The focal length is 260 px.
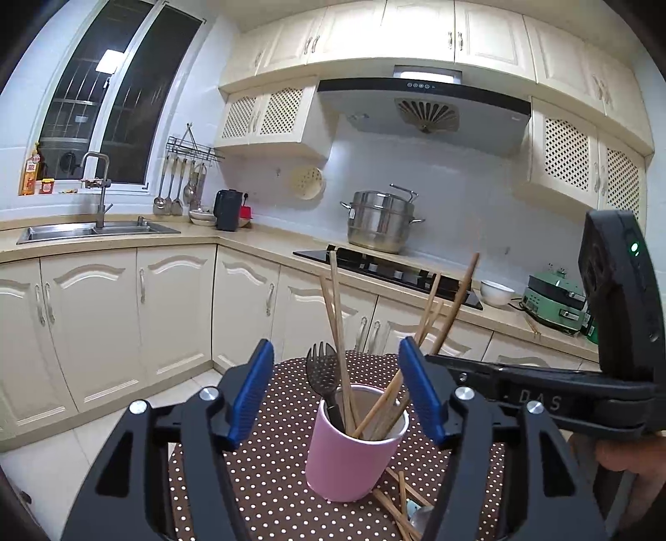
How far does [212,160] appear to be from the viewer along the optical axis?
1.525m

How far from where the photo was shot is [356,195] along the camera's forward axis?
1.067 m

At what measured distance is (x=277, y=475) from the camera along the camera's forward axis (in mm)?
208

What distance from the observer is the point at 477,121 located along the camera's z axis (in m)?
0.833

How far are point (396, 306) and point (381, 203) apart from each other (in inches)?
17.58

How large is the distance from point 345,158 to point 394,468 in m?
1.522

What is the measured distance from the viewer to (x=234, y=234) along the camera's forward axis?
1279 millimetres

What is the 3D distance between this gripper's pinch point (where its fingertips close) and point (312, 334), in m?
0.868

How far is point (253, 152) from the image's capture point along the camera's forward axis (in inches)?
59.55

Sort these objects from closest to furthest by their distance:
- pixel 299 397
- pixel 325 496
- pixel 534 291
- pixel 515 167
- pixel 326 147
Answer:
pixel 325 496, pixel 299 397, pixel 534 291, pixel 515 167, pixel 326 147

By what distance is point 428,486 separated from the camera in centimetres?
21.3

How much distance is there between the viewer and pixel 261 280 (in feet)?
3.459

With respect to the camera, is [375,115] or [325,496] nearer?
[325,496]

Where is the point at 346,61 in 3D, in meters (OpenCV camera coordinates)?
(0.056, -1.063, 0.920)

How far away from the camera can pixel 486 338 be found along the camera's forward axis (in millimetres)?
703

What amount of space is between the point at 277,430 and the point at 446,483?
0.956 feet

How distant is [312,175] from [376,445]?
5.128ft

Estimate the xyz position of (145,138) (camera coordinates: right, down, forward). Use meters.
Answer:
(-1.170, -0.865, 1.078)

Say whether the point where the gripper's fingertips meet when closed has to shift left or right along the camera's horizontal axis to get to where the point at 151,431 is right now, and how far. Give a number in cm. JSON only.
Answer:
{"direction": "left", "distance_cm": 5.6}

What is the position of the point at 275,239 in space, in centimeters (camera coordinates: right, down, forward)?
(-32.6, -20.9, 136.1)

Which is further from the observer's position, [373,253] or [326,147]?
[326,147]

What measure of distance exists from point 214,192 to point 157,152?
558 mm

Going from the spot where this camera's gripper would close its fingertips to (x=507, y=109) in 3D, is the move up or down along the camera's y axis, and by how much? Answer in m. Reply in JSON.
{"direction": "up", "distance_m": 0.647}

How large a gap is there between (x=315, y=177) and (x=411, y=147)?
0.612 m

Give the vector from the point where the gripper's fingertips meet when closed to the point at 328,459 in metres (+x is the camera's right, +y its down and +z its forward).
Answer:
(-0.006, 0.123, 0.052)

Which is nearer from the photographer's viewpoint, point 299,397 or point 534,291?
point 299,397

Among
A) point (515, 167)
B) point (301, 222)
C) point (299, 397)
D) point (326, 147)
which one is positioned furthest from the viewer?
point (301, 222)
